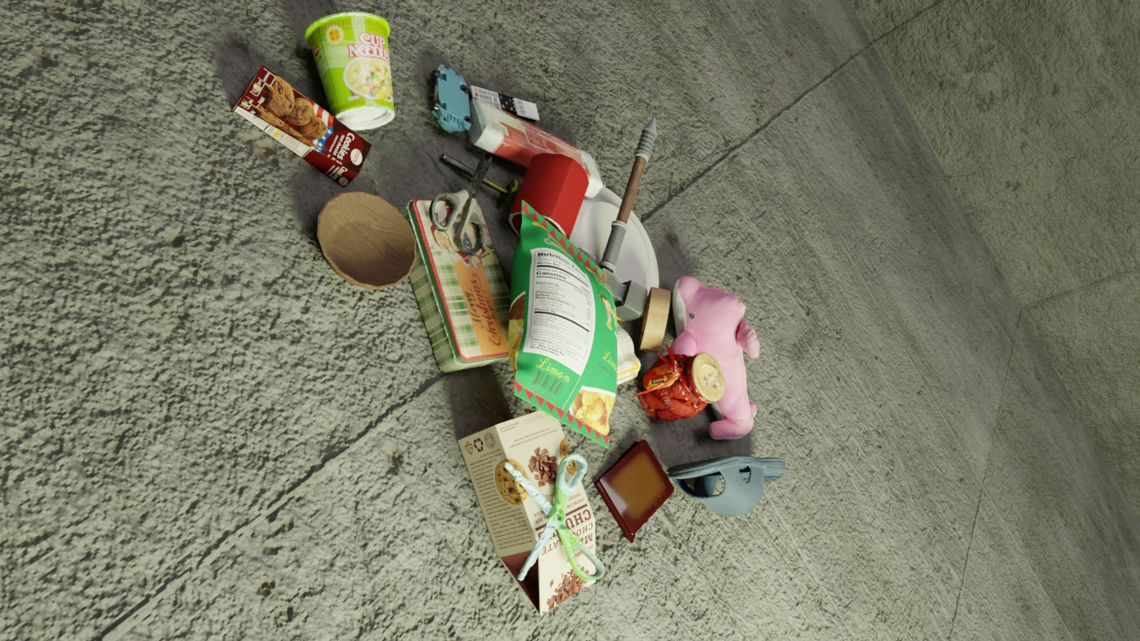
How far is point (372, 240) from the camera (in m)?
0.89
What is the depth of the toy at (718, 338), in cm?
125.1
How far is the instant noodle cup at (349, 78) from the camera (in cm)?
94.8
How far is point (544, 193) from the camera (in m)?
1.07
